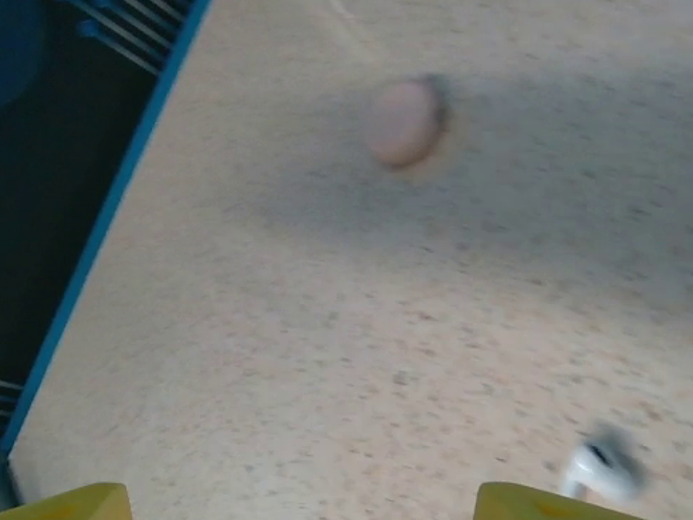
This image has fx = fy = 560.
(1) Trimming one side off the image so that the white earbud located at (598,468) is cut out, which side goes, the right or left?
Solution: right
(2) To crop away whatever lies beyond the pinkish disc, on the side opposite the white earbud located at (598,468), which edge of the image would you trim, right or left?
Solution: left
(3) Someone who gets it right says the pinkish disc is on which side of the gripper in the camera view, left or right?
Solution: right
(4) If a grayscale depth render shows close things white and distant things black, which would be whiter, the white earbud located at (598,468) or the pinkish disc?
Solution: the white earbud
(5) Suppose the pinkish disc and the white earbud located at (598,468) traded spots. Would the pinkish disc then be farther from the camera than the white earbud located at (598,468)?
Solution: no
